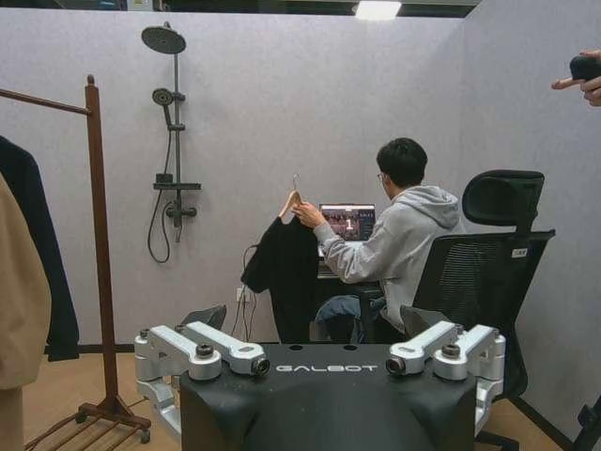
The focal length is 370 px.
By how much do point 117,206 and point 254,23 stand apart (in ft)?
4.801

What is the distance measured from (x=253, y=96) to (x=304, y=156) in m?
0.505

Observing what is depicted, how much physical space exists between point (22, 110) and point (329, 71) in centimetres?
196.8

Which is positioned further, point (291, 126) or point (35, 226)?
point (291, 126)

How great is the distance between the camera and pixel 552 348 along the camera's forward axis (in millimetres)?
1633

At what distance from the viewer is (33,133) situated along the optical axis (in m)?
2.336

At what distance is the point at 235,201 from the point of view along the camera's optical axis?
2.417 m

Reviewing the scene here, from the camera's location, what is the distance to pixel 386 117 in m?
2.396

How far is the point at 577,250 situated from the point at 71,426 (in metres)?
2.380

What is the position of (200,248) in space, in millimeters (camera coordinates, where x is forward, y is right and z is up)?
(2438, -636, -133)

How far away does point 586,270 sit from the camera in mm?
1457

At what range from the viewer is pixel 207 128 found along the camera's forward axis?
236.6 cm

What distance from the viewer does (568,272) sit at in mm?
1548

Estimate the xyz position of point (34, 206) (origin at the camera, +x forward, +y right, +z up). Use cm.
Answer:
(105.1, -75.6, 6.4)

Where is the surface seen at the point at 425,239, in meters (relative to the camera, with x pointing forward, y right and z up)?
(1.343, 0.471, -0.039)

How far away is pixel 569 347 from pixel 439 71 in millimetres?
1747

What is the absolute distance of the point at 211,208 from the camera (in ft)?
7.926

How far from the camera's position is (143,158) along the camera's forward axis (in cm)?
237.0

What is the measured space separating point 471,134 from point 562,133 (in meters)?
0.713

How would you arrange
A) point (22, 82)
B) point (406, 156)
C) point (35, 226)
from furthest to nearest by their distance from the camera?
point (22, 82) → point (406, 156) → point (35, 226)

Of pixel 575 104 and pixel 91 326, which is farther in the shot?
pixel 91 326

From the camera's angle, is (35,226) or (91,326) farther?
(91,326)

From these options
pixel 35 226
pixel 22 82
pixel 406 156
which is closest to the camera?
pixel 35 226
